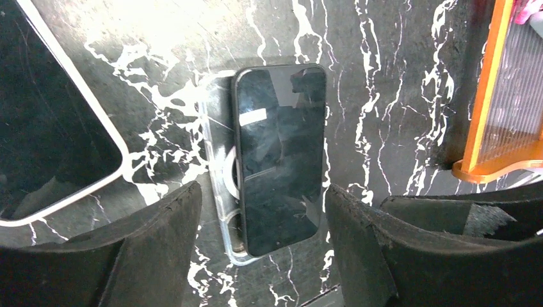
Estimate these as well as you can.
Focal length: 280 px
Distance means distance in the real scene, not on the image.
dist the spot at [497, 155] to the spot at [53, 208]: 0.465 m.
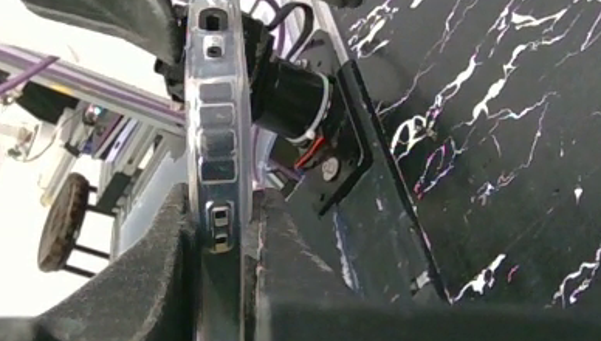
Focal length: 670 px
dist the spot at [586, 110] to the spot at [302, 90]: 0.258 m.
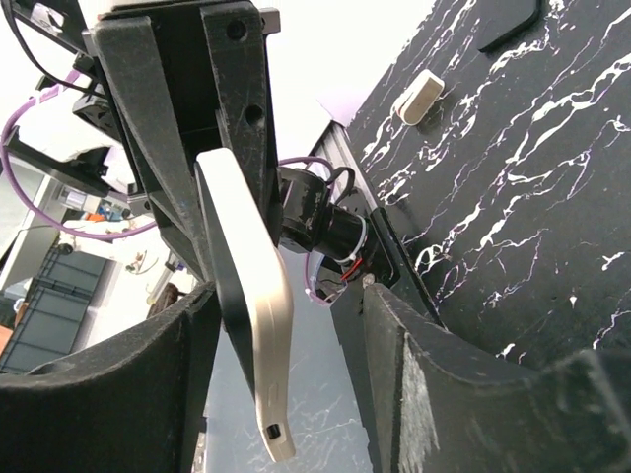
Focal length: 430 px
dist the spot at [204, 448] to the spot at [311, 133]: 0.585 m.
